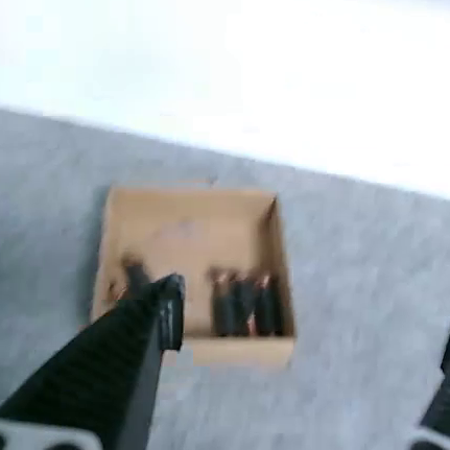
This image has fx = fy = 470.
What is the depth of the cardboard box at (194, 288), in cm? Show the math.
True size: about 15.3 cm
Opposite edges: (192, 356), (197, 189)
Apparent size = sqrt((197 - 192)^2 + (356 - 189)^2) = 167 px
Depth = focal length * true size / apparent size = 470 * 15.3 / 167 = 43.1 cm
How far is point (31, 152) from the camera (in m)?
0.512
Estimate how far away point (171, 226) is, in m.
0.464
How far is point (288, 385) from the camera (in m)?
0.383
